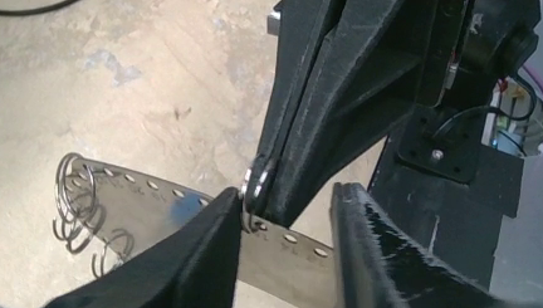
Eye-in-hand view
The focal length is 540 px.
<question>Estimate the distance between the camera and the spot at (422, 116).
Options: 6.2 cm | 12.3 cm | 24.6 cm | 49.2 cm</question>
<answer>49.2 cm</answer>
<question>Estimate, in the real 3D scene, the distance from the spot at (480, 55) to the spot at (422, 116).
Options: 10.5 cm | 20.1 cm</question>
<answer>10.5 cm</answer>
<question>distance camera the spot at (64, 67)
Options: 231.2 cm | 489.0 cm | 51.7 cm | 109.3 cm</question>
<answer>51.7 cm</answer>
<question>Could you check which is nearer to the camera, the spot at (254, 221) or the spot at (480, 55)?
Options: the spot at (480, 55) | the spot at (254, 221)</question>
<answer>the spot at (254, 221)</answer>
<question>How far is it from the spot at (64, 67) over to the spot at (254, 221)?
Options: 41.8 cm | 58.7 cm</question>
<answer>41.8 cm</answer>
